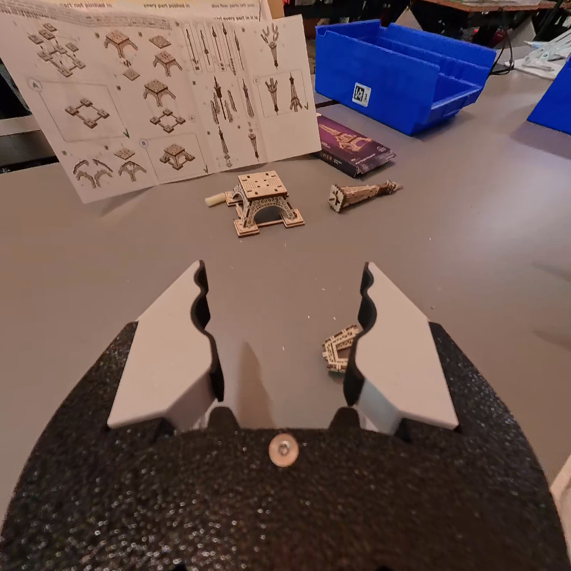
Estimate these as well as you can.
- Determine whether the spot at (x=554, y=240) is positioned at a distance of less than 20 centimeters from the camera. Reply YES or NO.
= NO
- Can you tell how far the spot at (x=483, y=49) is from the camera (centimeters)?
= 45.4
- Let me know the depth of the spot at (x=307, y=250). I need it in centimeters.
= 27.4
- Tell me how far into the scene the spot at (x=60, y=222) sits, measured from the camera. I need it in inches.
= 10.8
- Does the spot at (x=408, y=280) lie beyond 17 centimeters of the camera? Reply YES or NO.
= YES
